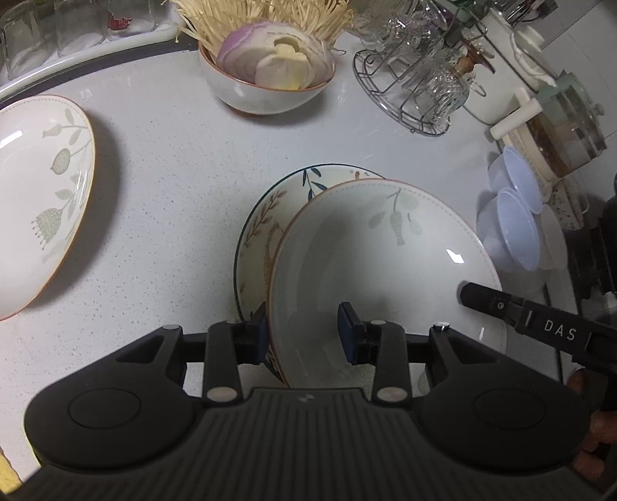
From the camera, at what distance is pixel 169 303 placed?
6.93 inches

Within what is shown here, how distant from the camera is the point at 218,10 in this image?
0.157 m

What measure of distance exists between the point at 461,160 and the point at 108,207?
0.423 meters

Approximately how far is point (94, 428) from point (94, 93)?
28.7cm

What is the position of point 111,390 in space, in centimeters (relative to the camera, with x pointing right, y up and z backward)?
(-4.8, -3.6, -5.2)

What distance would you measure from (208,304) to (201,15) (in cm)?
21.5

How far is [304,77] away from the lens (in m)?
0.184

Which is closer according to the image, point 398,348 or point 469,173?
point 398,348

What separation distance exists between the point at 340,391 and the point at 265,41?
0.642ft

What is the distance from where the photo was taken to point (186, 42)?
0.237m

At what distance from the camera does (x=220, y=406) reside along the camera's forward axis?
5.7 centimetres

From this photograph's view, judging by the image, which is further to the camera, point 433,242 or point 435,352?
point 433,242

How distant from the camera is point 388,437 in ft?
0.151

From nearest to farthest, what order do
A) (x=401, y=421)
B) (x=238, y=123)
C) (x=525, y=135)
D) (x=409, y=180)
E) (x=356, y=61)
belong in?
(x=401, y=421) → (x=238, y=123) → (x=409, y=180) → (x=356, y=61) → (x=525, y=135)

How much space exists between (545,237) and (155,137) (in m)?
0.507

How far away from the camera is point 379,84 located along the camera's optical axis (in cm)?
33.2

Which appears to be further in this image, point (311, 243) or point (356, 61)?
point (356, 61)

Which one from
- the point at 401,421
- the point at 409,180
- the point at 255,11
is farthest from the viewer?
the point at 409,180

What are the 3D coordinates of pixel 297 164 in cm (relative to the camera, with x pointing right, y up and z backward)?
(-0.9, 6.8, -24.9)

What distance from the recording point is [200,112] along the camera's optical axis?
0.229 metres

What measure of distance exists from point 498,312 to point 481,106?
419 millimetres

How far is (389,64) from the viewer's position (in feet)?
1.111

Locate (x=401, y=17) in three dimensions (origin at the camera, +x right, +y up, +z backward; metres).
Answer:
(0.116, 0.278, -0.264)
